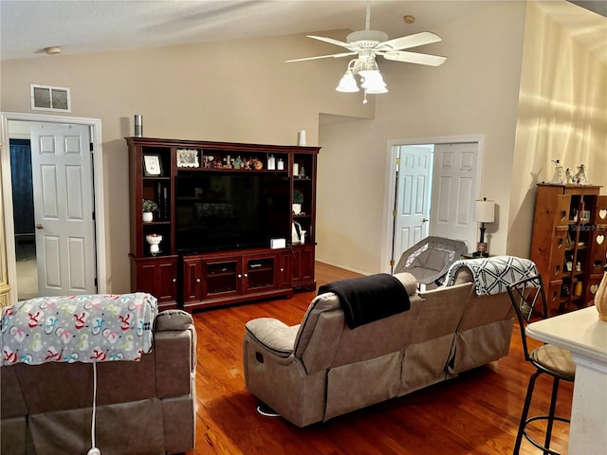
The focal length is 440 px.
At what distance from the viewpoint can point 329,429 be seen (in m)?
2.71

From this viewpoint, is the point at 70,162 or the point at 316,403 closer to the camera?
the point at 316,403

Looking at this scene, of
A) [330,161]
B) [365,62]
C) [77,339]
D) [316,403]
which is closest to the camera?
[77,339]

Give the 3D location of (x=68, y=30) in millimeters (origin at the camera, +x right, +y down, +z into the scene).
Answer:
(-1784, -1496, 3332)

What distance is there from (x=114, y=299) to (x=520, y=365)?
10.7 feet

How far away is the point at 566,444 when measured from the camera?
2611 mm

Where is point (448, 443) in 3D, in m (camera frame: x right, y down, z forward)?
(0.86, 1.28, 2.61)

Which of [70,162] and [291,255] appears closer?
[70,162]

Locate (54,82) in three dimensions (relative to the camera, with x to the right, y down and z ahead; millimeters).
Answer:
(-2462, -1430, 4336)

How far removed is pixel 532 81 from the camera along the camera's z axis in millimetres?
4840

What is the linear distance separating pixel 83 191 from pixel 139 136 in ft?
2.96

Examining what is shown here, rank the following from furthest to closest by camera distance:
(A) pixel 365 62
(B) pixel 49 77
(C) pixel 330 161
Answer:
(C) pixel 330 161, (B) pixel 49 77, (A) pixel 365 62

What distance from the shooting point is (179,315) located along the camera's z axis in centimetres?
219

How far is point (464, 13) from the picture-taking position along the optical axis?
5.16 meters

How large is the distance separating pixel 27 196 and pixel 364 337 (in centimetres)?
755

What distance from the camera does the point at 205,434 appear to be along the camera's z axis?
2.64 m

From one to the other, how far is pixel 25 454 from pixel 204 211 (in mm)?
3178

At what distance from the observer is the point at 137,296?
2.13m

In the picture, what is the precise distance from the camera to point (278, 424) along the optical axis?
275 centimetres

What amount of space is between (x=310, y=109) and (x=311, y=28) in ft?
3.27

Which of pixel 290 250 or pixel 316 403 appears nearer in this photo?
pixel 316 403

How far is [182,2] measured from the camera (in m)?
3.25

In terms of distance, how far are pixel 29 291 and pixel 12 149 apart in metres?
3.35
